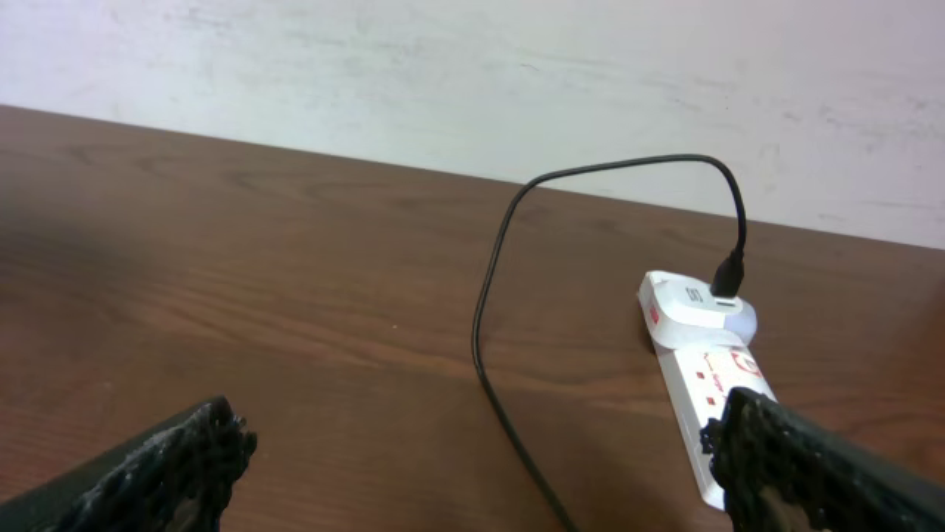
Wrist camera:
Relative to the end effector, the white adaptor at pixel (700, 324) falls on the right.
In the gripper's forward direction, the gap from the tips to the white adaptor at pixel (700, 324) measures 21.7 cm.
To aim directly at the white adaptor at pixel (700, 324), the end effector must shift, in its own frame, down.
